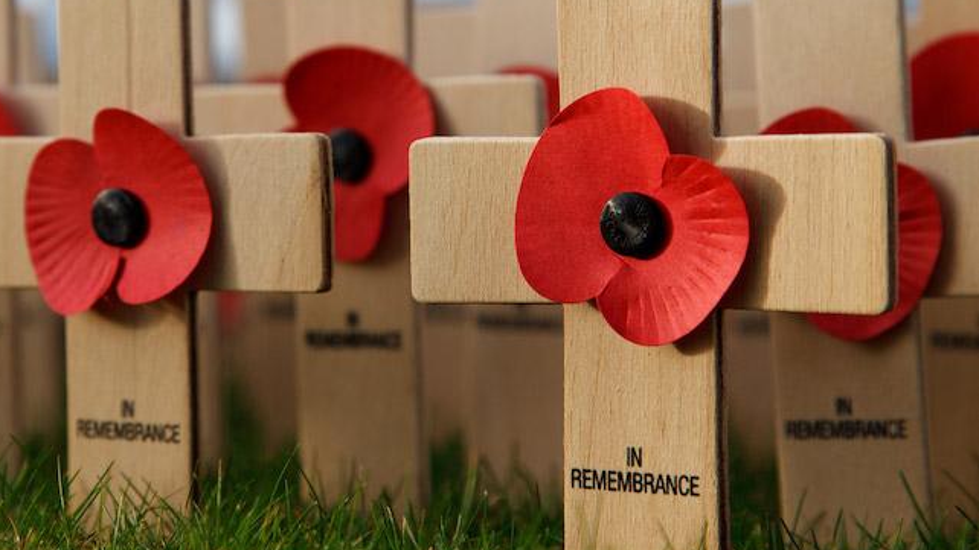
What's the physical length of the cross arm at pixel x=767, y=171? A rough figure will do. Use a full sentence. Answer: In the real world, the longest dimension of the cross arm at pixel x=767, y=171 is about 7 centimetres.
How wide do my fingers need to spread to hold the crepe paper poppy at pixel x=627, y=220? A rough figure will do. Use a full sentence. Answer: Width-wise, the crepe paper poppy at pixel x=627, y=220 comes in at 4 centimetres.
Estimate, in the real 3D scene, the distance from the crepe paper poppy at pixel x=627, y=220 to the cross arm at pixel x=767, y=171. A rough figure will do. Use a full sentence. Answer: The distance separating the crepe paper poppy at pixel x=627, y=220 and the cross arm at pixel x=767, y=171 is roughly 2 centimetres.
